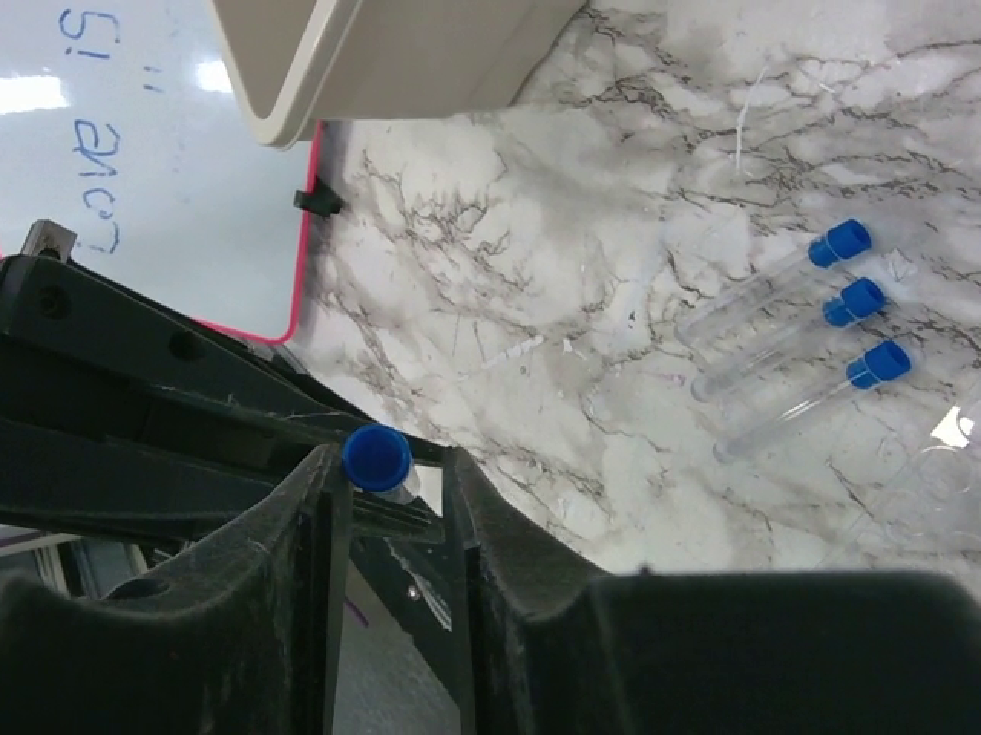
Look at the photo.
The forward offset of the blue cap at (846,241) from the gripper's fingertips along the tool axis is 104 mm.
Aligning the TCP with the blue cap at (846,241) requires a shift to the right.
